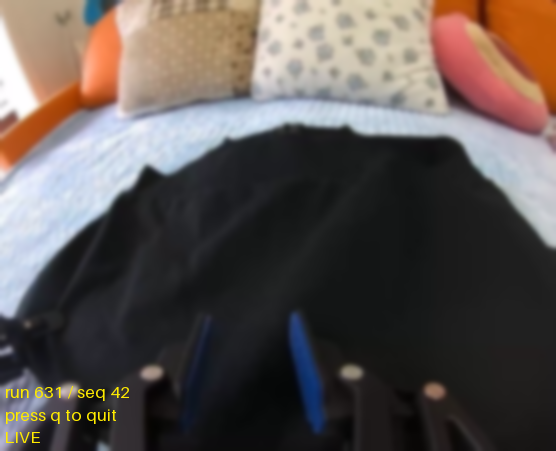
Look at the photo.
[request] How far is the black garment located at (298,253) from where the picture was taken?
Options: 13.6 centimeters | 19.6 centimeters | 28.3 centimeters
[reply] 19.6 centimeters
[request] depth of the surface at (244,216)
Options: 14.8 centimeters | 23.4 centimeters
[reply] 23.4 centimeters
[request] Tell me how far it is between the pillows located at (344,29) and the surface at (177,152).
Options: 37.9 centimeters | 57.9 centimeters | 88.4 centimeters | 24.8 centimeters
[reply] 37.9 centimeters
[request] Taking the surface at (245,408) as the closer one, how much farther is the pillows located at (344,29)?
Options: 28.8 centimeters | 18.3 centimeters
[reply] 28.8 centimeters
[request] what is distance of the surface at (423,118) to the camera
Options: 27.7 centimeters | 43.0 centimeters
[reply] 43.0 centimeters
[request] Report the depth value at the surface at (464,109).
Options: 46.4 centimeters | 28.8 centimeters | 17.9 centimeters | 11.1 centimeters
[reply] 46.4 centimeters
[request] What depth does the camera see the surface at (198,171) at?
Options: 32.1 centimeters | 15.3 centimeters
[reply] 32.1 centimeters
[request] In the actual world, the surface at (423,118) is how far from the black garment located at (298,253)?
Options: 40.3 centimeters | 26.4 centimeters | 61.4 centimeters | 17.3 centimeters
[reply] 40.3 centimeters
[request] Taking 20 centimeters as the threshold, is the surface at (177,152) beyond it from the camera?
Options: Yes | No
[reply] Yes
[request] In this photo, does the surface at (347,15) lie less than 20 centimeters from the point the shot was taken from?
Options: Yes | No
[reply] No
